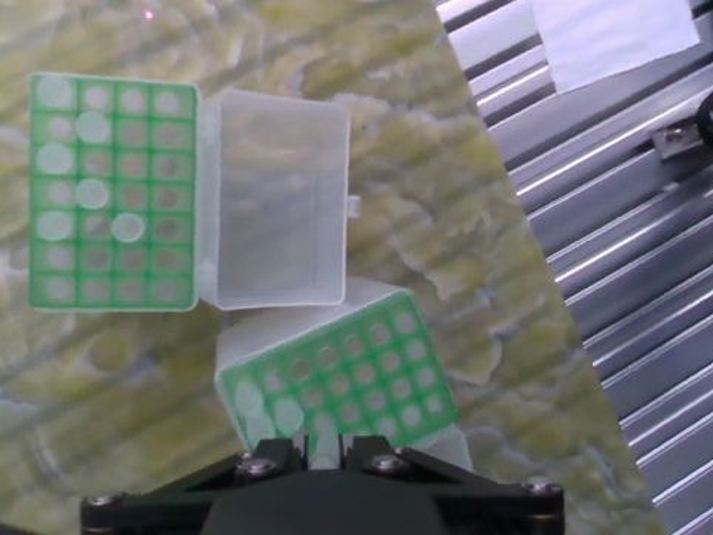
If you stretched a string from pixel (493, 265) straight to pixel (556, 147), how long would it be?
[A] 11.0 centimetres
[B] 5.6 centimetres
A
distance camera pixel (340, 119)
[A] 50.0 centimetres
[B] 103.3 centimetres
A
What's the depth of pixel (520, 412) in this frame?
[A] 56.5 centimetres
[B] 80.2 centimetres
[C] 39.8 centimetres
A
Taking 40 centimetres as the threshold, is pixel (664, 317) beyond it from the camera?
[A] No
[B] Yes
B
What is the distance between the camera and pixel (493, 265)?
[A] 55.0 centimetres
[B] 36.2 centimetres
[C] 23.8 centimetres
A
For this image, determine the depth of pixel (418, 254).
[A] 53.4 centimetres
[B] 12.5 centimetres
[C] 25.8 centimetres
A
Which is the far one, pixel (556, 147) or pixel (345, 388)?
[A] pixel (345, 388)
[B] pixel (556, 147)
B
